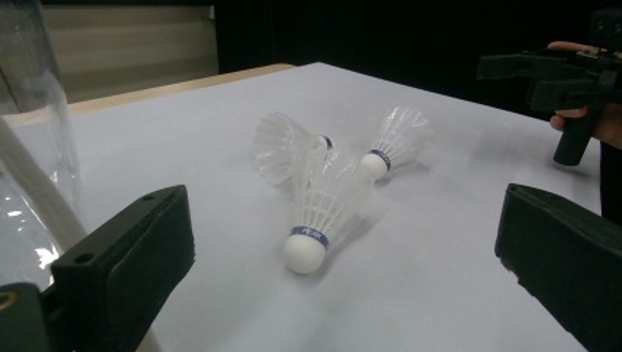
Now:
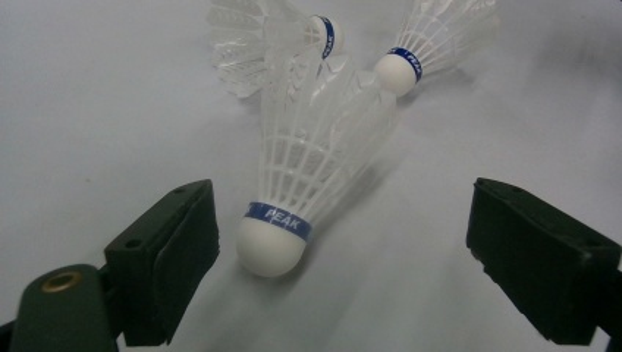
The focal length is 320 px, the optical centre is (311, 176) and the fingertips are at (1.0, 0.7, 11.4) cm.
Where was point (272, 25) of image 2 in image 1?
[296, 139]
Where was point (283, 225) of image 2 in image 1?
[313, 236]
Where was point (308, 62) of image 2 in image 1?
[319, 152]
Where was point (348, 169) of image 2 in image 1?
[347, 208]
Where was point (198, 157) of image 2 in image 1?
[252, 217]
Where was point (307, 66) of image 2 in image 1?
[319, 154]
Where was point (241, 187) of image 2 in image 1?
[281, 231]
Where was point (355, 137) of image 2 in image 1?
[349, 189]
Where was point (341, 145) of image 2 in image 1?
[341, 194]
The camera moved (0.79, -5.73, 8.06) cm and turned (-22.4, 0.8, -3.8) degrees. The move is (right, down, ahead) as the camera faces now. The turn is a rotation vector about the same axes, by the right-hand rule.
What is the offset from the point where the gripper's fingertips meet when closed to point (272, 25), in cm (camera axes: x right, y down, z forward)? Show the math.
Same point in image 1: (296, 139)
Lens distortion: small, but the point shifts too little to triangulate reliably
Depth by eye ~ 15.3 cm
Right of the camera = (x - centre x) * depth / focal length = (272 - 311) * 15.3 / 320 = -1.9 cm
Down from the camera = (y - centre y) * depth / focal length = (25 - 176) * 15.3 / 320 = -7.2 cm
Offset = (right, down, depth) - fingertips = (-1.9, -7.2, 15.3) - (1.0, 0.7, 11.4) = (-2.9, -7.9, 3.9) cm
Is that point where the fingertips would close? no
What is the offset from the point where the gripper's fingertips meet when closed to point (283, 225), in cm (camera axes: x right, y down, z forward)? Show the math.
Same point in image 1: (313, 236)
Lens distortion: small
Corrected for the turn = (313, 236) rotated by (22.4, -0.8, 3.8) degrees = (309, 109)
Shift in y = 109 - 225 = -116 px
Pixels from centre = 109 - 176 = -67 px
Depth = (focal length * move down - pixels from centre * move ahead) / shift = (320 * (-5.73) - (-67) * 8.06) / (-116) = (-1833.6 - (-540.02)) / (-116) = -1293.58 / (-116) = 11.2 cm
Right of the camera = (x - centre x) * depth / focal length = (283 - 311) * 11.2 / 320 = -1.0 cm
Down from the camera = (y - centre y) * depth / focal length = (225 - 176) * 11.2 / 320 = 1.7 cm
Offset = (right, down, depth) - fingertips = (-1.0, 1.7, 11.2) - (1.0, 0.7, 11.4) = (-2.0, 1.0, -0.2) cm
Is that point where the fingertips would close? yes
